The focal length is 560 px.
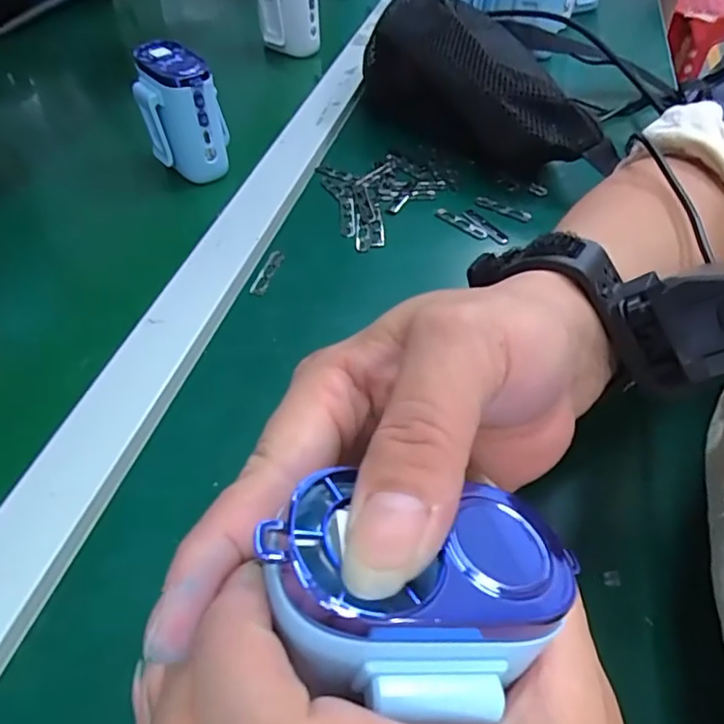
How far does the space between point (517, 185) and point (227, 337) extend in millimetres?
255

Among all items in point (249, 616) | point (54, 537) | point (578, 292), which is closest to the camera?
point (249, 616)

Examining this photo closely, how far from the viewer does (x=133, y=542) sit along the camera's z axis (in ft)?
0.814

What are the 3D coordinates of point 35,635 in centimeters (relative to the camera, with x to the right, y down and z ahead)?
(-12.9, 10.8, 22.1)

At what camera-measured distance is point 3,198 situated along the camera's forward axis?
2.430 feet

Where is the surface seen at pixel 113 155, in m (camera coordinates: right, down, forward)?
(-0.346, -0.287, 0.775)

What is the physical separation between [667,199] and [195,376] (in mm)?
252

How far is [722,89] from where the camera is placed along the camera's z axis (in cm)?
78.3

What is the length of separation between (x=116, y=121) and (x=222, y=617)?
0.834 meters

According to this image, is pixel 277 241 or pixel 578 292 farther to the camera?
pixel 277 241

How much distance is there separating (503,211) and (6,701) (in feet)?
1.293

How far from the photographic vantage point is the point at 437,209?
41.4 centimetres

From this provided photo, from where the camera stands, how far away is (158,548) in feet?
0.815

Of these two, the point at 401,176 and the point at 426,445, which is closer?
the point at 426,445

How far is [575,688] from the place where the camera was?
0.420 ft

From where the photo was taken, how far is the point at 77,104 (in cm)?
73.5

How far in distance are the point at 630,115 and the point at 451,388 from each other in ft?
1.654

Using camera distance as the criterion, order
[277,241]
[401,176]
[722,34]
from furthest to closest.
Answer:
[722,34] > [401,176] > [277,241]

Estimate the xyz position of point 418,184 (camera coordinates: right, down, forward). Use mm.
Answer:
(44, -139, 435)

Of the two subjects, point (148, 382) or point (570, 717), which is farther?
point (148, 382)

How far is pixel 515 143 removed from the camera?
413mm

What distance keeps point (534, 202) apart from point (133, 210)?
639 mm

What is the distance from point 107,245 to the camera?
85.3cm
